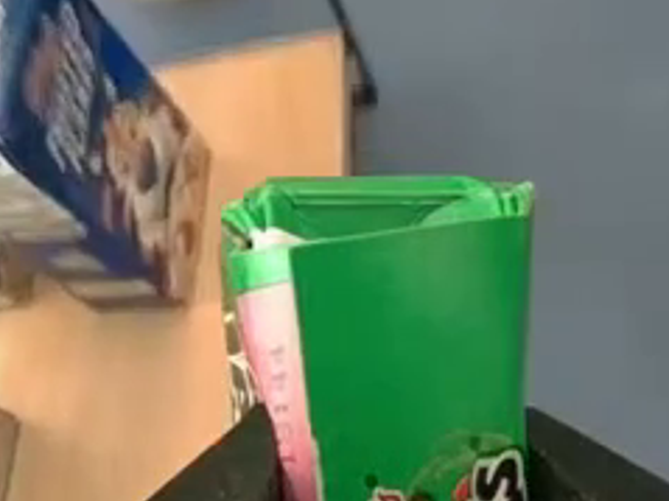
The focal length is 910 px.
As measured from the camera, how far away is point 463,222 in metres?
0.08

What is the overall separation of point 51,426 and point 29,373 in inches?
1.02

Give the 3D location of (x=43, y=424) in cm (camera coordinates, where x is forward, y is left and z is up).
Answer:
(34.0, 11.1, -6.6)

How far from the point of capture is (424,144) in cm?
39.5

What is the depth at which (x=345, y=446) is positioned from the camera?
0.269 feet

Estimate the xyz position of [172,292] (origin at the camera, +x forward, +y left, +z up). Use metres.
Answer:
(0.332, 0.060, -0.016)

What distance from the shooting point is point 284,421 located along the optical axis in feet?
0.28

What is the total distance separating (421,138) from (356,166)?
3.0 cm

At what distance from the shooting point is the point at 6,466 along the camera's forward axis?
1.092 feet

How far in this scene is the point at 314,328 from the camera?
3.19 inches

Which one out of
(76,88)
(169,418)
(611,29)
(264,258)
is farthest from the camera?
(611,29)

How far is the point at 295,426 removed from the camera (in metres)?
0.08

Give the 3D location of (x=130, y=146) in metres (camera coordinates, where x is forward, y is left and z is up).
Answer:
(0.311, 0.070, 0.035)

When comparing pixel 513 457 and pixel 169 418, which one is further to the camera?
pixel 169 418

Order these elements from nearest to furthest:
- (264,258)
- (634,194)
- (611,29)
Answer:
1. (264,258)
2. (634,194)
3. (611,29)

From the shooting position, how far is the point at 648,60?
1.246 feet

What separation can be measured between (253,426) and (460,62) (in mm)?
335

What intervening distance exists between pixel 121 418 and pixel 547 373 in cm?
15.8

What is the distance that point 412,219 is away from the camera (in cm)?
9.1

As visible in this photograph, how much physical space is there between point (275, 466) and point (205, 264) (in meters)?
0.27

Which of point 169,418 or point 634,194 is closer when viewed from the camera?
point 169,418

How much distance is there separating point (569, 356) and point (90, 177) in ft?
0.60
